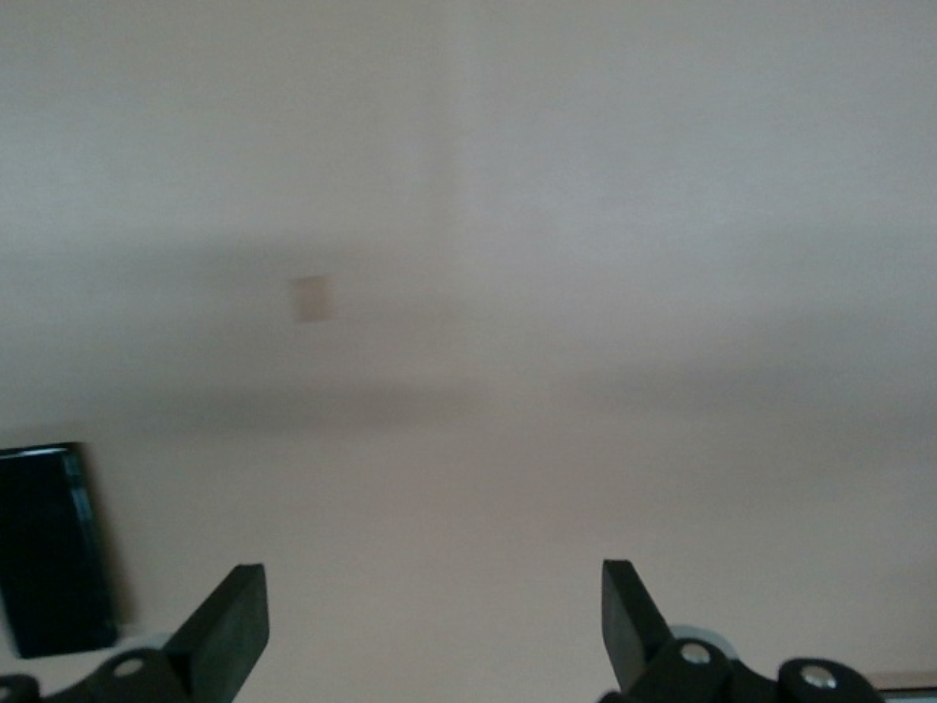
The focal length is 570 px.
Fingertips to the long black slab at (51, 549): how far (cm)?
37.7 cm.
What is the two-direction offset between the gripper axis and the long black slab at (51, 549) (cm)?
28.7 cm left and 9.3 cm down.
